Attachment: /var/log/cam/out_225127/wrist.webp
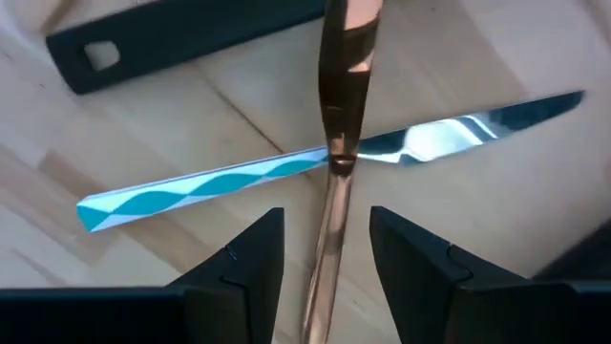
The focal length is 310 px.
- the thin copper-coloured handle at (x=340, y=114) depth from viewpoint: 11 centimeters
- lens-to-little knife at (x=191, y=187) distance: 13 centimeters
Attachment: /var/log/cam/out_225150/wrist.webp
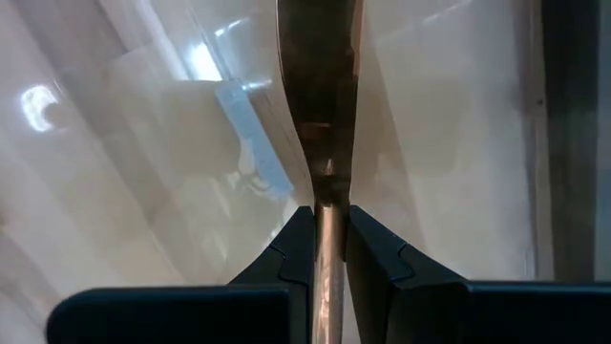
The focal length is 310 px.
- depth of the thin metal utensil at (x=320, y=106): 10 centimeters
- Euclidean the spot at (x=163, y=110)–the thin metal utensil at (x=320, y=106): 5 centimeters
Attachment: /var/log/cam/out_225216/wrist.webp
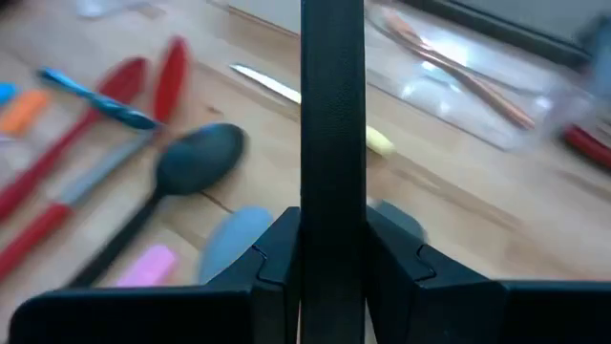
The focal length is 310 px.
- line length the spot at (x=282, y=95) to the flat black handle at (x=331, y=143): 28 centimeters
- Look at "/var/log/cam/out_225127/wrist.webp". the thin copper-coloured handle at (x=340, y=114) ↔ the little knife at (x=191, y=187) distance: 7 centimeters
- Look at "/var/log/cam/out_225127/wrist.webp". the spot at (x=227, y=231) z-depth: 15 centimeters
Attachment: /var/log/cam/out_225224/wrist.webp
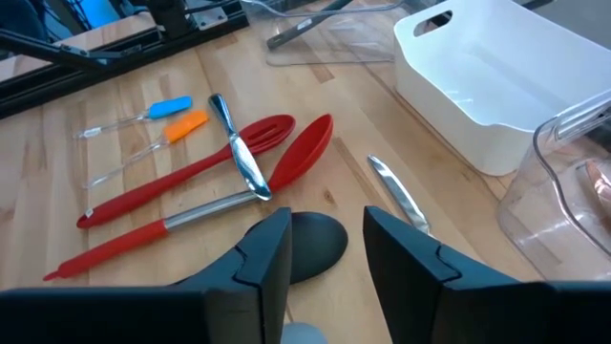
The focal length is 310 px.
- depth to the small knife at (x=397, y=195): 32 centimeters
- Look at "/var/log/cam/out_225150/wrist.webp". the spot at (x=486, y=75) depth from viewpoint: 10 centimeters
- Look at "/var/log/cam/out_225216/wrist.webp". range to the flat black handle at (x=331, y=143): 9 centimeters
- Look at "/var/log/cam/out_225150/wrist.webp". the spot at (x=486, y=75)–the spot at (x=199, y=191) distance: 11 centimeters
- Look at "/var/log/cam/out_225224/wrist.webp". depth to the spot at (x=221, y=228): 33 centimeters
